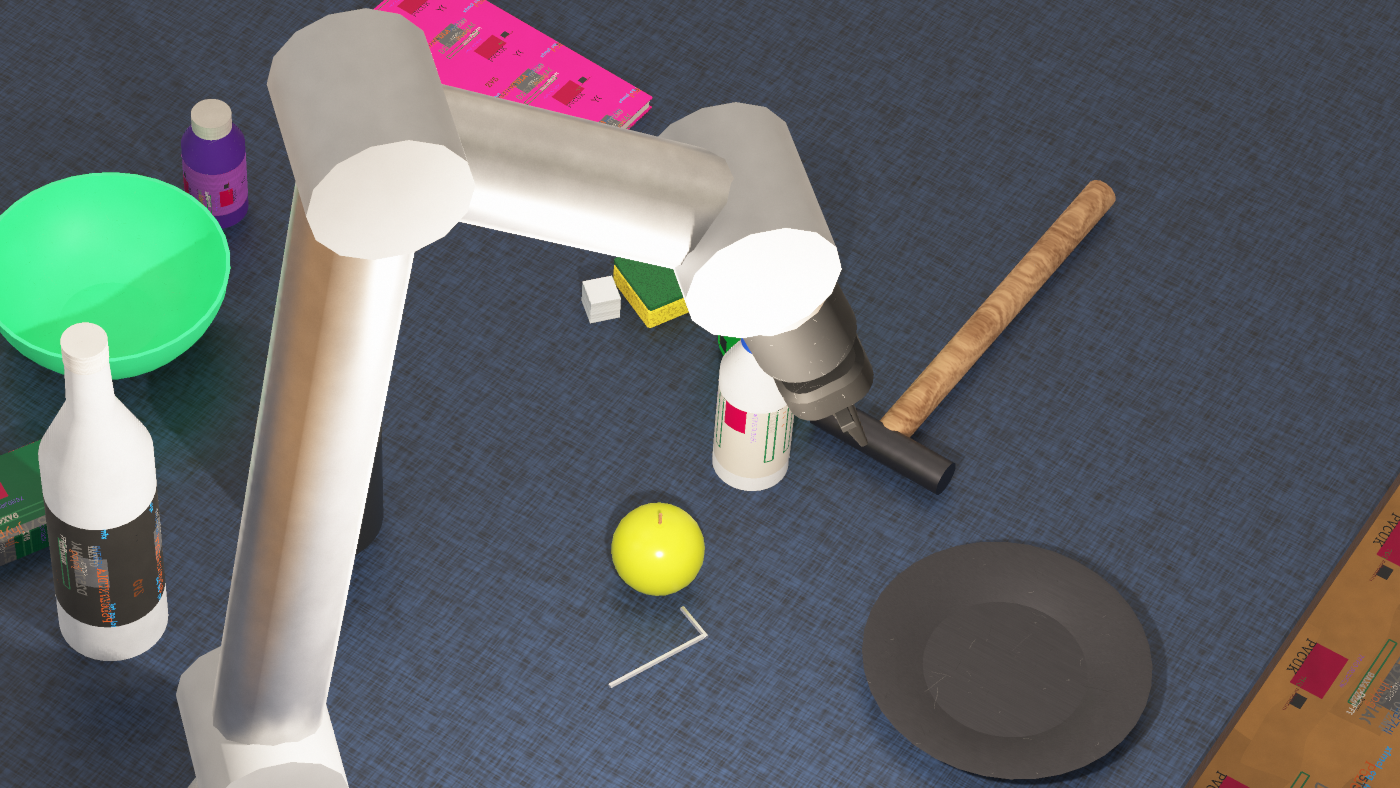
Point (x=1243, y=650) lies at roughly 9.2 feet from the camera.
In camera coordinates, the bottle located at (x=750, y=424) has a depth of 9.3 feet.
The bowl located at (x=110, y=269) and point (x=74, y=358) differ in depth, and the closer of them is point (x=74, y=358).
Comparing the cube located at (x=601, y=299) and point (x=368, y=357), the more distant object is the cube located at (x=601, y=299).
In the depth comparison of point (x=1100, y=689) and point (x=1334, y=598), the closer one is point (x=1100, y=689).
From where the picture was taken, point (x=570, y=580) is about 9.3 feet away.
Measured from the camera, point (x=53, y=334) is 9.6 feet away.
